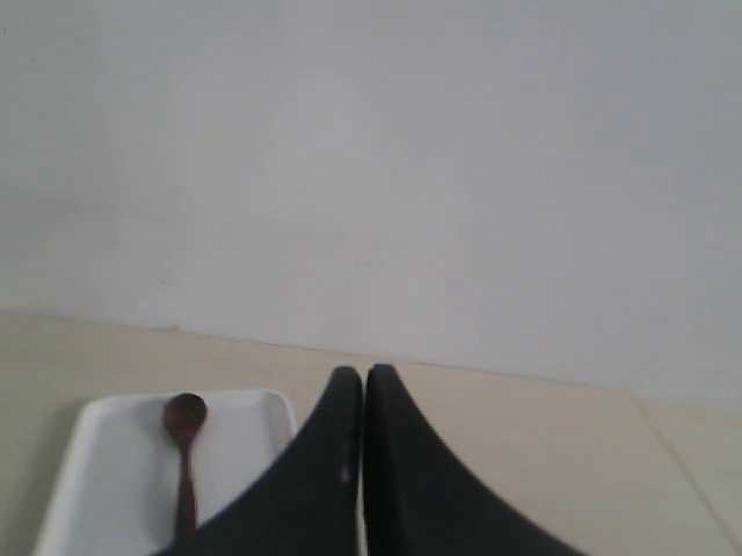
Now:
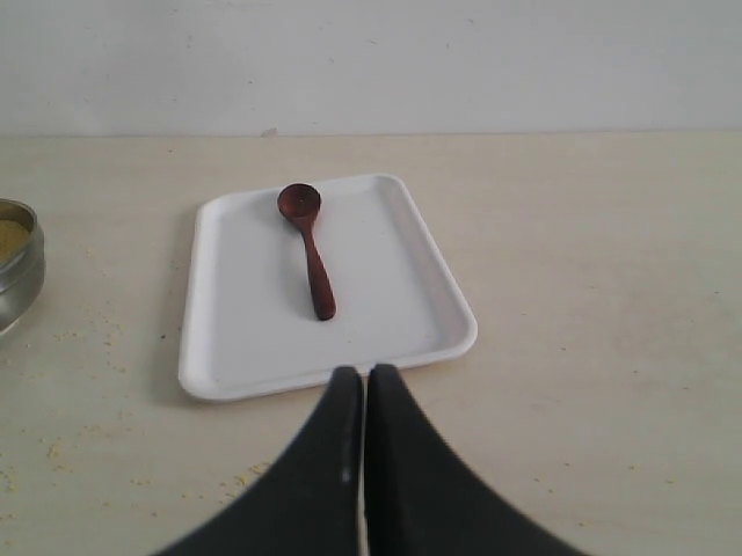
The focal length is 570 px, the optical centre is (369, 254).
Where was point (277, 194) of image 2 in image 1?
[165, 401]
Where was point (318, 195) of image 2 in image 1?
[205, 408]
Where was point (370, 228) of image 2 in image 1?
[249, 450]
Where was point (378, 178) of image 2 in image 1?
[266, 394]
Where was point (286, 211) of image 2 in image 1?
[170, 422]
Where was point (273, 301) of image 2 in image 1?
[135, 527]
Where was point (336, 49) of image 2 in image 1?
[249, 268]
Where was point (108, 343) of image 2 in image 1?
out of view
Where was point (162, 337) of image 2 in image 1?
out of view
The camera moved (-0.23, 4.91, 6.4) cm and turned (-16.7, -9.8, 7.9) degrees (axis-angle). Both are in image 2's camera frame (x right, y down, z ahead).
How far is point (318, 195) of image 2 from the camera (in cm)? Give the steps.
In image 1: (205, 408)
Lens distortion: small
Without the rotation = (205, 408) rotated by (16.7, 9.8, -7.9) degrees = (321, 249)
Parallax in y = 249 − 195 = 54 px
Pixels from centre = 249 − 254 = -5 px
Depth = (focal length × move down − pixels from centre × move ahead) / parallax = (570 × 4.91 − (-5) × 6.4) / 54 = (2798.7 − (-32)) / 54 = 2830.7 / 54 = 52.4 cm
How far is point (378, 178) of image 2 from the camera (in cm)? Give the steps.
In image 1: (266, 394)
Lens distortion: small
Without the rotation = (266, 394) rotated by (16.7, 9.8, -7.9) degrees = (375, 230)
Parallax in y = 230 − 178 = 52 px
Pixels from centre = 230 − 254 = -24 px
Depth = (focal length × move down − pixels from centre × move ahead) / parallax = (570 × 4.91 − (-24) × 6.4) / 52 = (2798.7 − (-153.6)) / 52 = 2952.3 / 52 = 56.8 cm
